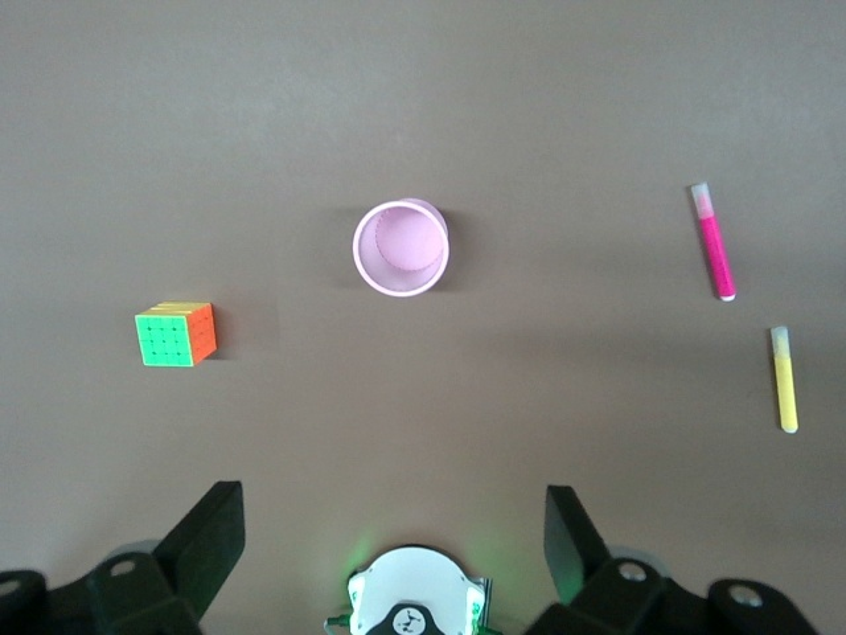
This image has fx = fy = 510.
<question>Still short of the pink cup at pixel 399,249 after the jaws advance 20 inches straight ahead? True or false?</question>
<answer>False.</answer>
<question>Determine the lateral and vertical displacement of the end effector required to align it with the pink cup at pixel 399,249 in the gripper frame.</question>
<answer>Left: 0.8 inches, then up: 4.2 inches.</answer>
